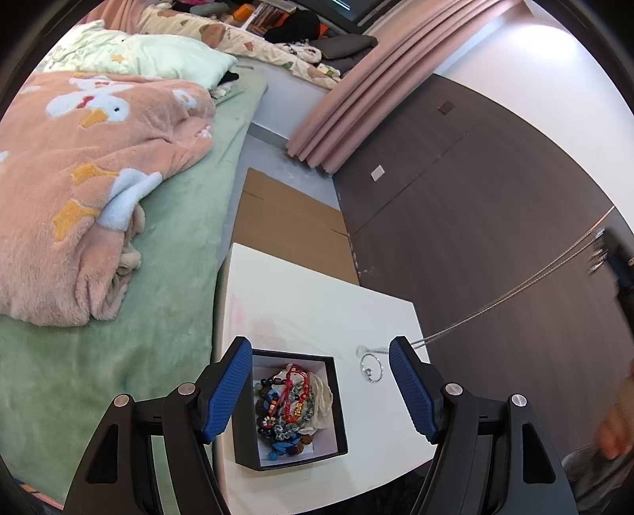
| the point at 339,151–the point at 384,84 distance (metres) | 0.592 |
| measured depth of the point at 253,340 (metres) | 0.281 |
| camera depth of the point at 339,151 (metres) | 1.563 |
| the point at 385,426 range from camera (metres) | 0.324 |
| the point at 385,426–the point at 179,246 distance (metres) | 0.402 |
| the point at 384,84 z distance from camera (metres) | 1.111 |
